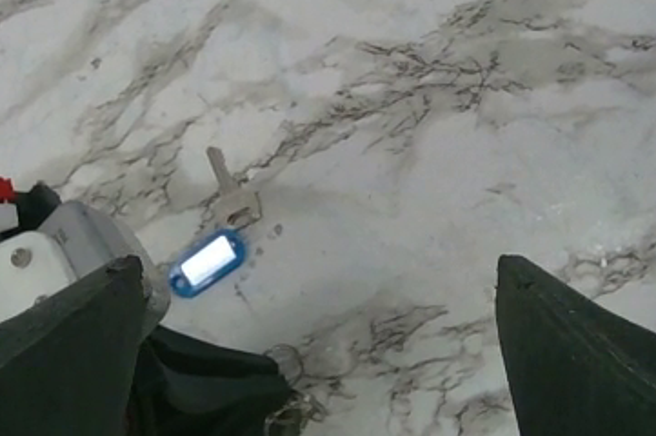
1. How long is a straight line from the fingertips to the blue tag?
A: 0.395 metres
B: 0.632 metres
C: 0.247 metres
C: 0.247 metres
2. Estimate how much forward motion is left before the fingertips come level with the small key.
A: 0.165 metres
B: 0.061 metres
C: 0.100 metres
A: 0.165 metres
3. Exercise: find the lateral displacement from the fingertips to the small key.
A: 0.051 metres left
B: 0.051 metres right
A: 0.051 metres left
